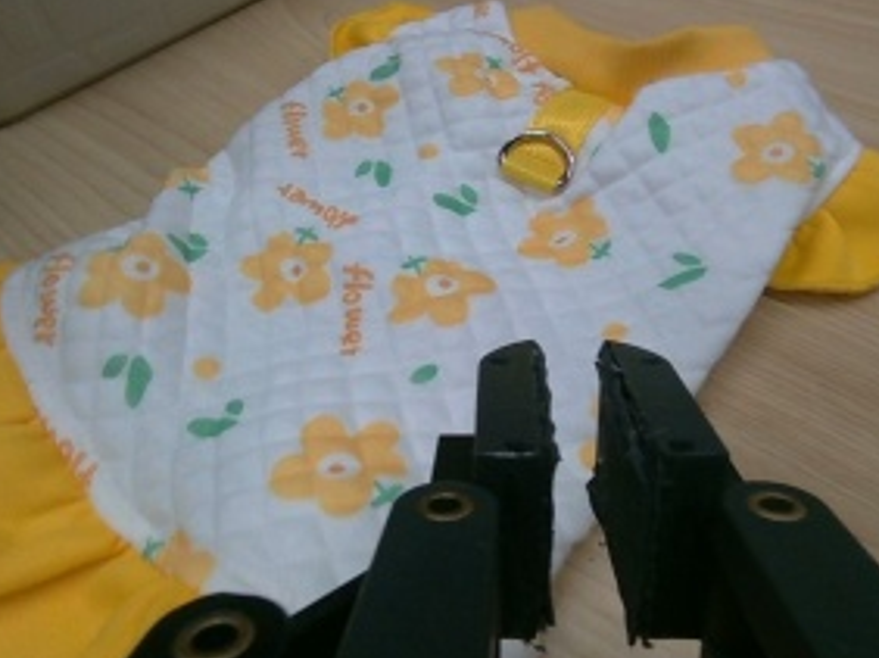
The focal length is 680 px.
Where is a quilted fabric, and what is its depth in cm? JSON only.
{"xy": [250, 335], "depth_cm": 18.8}
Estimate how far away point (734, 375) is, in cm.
18.5
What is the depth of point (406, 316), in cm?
18.6
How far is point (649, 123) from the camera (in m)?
0.213
